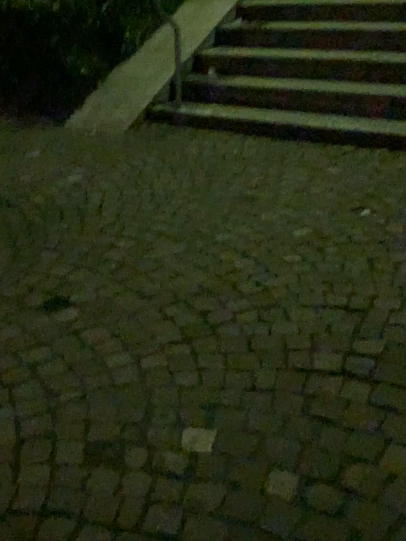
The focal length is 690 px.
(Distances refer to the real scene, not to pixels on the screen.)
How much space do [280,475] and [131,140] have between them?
3.33 meters

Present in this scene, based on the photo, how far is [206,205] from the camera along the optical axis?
340cm

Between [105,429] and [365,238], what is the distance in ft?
5.27

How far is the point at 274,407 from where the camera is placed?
1.98 metres

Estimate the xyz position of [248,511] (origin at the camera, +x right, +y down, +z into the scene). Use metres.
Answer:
(0.11, 0.56, 1.62)

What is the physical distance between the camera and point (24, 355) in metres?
2.27

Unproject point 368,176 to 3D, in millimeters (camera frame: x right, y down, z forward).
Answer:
(875, -497, 3678)

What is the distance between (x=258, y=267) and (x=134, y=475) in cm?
127

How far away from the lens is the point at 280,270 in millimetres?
2770

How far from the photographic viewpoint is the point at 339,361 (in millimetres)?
2191

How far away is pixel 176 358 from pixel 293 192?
5.24 ft

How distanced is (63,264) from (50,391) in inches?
35.8

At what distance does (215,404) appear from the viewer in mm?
1997

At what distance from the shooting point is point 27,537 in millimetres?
1542

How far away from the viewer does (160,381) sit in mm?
2108

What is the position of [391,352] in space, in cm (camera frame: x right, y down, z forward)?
(59, 26, 222)

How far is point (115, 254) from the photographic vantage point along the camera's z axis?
295cm
